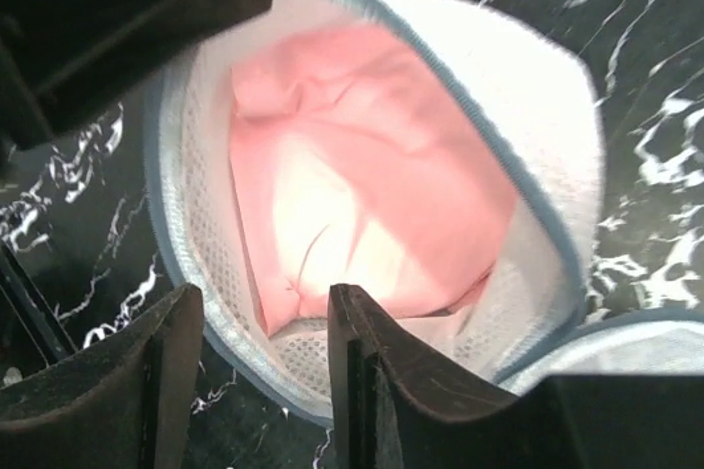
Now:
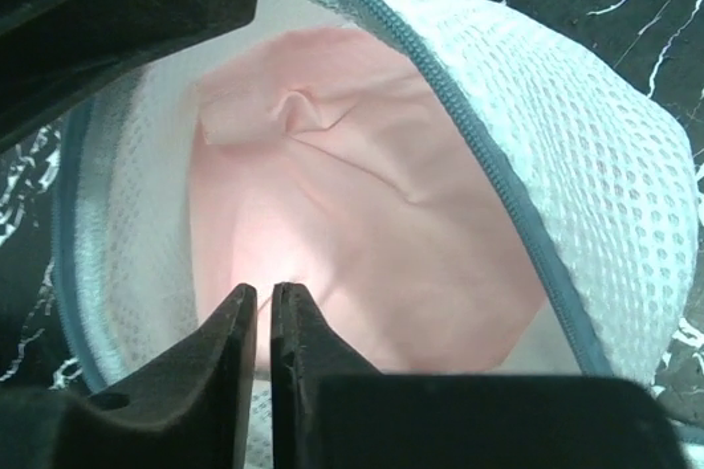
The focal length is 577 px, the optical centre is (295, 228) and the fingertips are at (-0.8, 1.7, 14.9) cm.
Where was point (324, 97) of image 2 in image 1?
[327, 79]
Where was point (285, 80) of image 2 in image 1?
[295, 69]
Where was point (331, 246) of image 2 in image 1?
[347, 193]
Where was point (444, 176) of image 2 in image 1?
[431, 131]
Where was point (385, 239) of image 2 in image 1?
[389, 187]
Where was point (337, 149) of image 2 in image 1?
[340, 120]
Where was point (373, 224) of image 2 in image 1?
[380, 175]
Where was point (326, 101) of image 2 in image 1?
[330, 82]
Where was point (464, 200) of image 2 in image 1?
[449, 149]
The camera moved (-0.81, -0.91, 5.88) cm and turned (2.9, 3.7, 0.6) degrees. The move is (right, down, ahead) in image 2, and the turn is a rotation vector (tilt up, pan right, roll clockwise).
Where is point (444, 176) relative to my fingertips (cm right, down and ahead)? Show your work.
Match in image 1: (431, 131)
Lens distortion: small
With the camera's turn undone = (431, 131) rotated by (-2.9, -3.7, -0.6) degrees = (391, 161)
Shift in x = 391 − 444 = -53 px
Pixels from centre = 391 − 295 = 96 px
Depth = (focal length × move right − pixels from centre × move ahead) ÷ shift = (577 × (-0.81) − 96 × 5.88) ÷ (-53) = (-467.37 − 564.48) ÷ (-53) = -1031.85 ÷ (-53) = 19.5 cm
Right of the camera = (x − centre x) × depth ÷ focal length = (444 − 295) × 19.5 ÷ 577 = 5.0 cm
Down from the camera = (y − centre y) × depth ÷ focal length = (176 − 228) × 19.5 ÷ 577 = -1.8 cm
From the fingertips = (right, down, depth) − fingertips = (5.0, -1.8, 19.5) − (-0.8, 1.7, 14.9) = (5.8, -3.5, 4.6) cm
Between the fingers? no
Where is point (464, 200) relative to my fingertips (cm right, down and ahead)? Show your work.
Match in image 1: (449, 149)
Lens distortion: small
With the camera's turn undone = (449, 149) rotated by (-2.9, -3.7, -0.6) degrees = (408, 178)
Shift in x = 408 − 464 = -56 px
Pixels from centre = 408 − 295 = 113 px
Depth = (focal length × move right − pixels from centre × move ahead) ÷ shift = (577 × (-0.81) − 113 × 5.88) ÷ (-56) = (-467.37 − 664.44) ÷ (-56) = -1131.81 ÷ (-56) = 20.2 cm
Right of the camera = (x − centre x) × depth ÷ focal length = (464 − 295) × 20.2 ÷ 577 = 5.9 cm
Down from the camera = (y − centre y) × depth ÷ focal length = (200 − 228) × 20.2 ÷ 577 = -1.0 cm
From the fingertips = (right, down, depth) − fingertips = (5.9, -1.0, 20.2) − (-0.8, 1.7, 14.9) = (6.7, -2.7, 5.3) cm
Between the fingers? no
